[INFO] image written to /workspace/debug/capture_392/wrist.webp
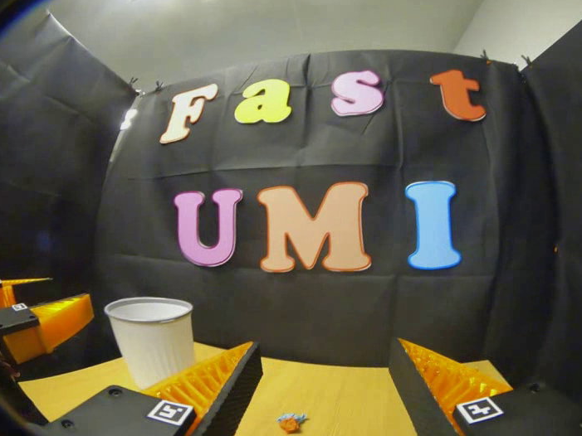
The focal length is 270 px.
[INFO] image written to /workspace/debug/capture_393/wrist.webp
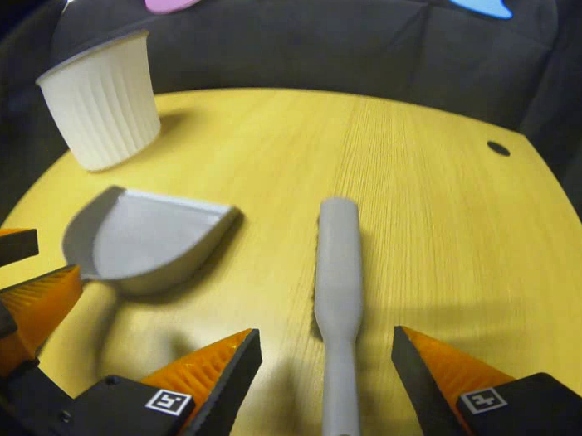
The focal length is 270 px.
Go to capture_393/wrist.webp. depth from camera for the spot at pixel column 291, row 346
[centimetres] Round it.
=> ~17 cm
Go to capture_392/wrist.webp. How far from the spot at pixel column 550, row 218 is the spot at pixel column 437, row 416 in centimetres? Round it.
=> ~91 cm
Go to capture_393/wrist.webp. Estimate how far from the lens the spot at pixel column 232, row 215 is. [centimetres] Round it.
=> ~25 cm
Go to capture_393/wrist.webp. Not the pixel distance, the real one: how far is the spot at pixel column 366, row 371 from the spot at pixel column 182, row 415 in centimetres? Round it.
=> ~14 cm
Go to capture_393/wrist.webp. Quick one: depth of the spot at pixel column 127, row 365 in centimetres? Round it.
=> ~16 cm
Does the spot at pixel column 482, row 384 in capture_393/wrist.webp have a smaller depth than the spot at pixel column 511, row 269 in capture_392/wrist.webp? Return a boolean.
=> true
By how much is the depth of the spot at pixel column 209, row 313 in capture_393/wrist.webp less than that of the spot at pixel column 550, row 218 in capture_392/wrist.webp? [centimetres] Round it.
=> 37 cm
